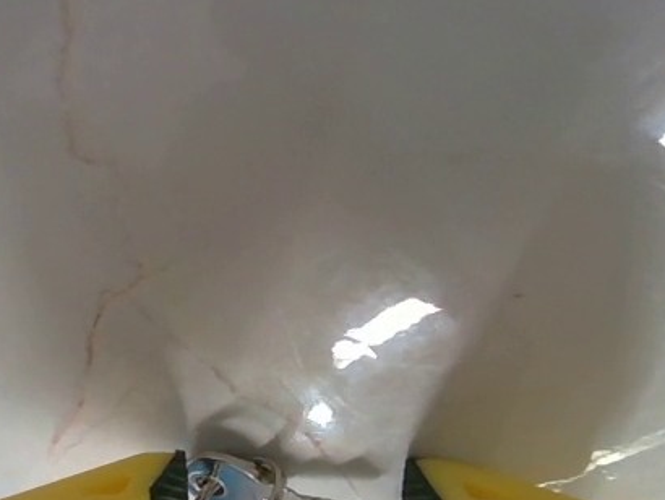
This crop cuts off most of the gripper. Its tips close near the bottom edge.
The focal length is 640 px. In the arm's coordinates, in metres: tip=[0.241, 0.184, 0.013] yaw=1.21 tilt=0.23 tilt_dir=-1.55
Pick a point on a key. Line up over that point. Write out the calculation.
Key: at (240, 492)
Going straight down, the gripper lands at: (301, 470)
Error right in the picture ≈ -0.009 m
Error up in the picture ≈ -0.004 m
Picture right, in the arm's axes = (cos(yaw), sin(yaw)) = (cos(1.21), sin(1.21)) = (0.353, 0.936)
Picture up, in the arm's axes = (-sin(yaw), cos(yaw)) = (-0.936, 0.353)
Move = error right · picture right + error up · picture up = -0.009 · (0.353, 0.936) + (-0.004) · (-0.936, 0.353) = (0.001, -0.010) m
New position = tip + move = (0.241, 0.184) + (0.001, -0.010) = (0.242, 0.174) m
Length of the move = √(0.001² + (-0.010)²) = 0.010 m
Lined up before the move (within 0.02 m)? 0.010 < 0.02, so yes
